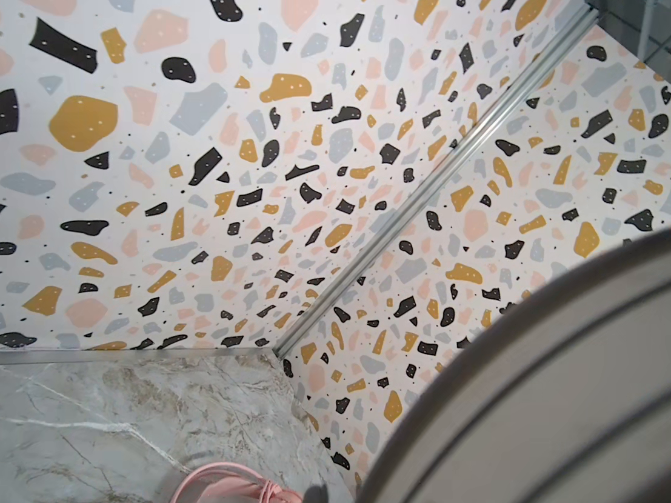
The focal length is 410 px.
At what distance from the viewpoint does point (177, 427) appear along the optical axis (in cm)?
64.9

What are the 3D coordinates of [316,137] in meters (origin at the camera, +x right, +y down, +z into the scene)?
(-0.029, -0.160, 0.640)

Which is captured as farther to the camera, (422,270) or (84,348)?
(422,270)

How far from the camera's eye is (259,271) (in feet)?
2.585

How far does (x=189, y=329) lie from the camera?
2.582 ft

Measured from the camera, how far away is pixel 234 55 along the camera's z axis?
1.586ft

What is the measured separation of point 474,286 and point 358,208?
0.942ft

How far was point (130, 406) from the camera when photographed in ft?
2.030

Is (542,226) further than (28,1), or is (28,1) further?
(542,226)

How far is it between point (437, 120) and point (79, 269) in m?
0.633

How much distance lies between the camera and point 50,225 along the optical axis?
0.495m

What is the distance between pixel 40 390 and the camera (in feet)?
1.795

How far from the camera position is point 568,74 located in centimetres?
81.1

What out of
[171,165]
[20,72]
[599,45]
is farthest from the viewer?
[599,45]

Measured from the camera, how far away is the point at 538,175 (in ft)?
2.669

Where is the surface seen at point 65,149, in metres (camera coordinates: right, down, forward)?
(-0.285, -0.099, 0.449)

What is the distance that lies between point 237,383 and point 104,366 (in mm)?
258

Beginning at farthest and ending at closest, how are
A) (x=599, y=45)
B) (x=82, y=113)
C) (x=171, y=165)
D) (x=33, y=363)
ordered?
(x=599, y=45)
(x=33, y=363)
(x=171, y=165)
(x=82, y=113)

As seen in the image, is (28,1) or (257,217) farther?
(257,217)

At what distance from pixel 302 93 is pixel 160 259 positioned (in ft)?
1.020

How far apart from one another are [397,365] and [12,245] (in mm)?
703

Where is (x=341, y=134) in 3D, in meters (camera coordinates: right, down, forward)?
(0.011, -0.172, 0.666)

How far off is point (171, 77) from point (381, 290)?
0.619 metres
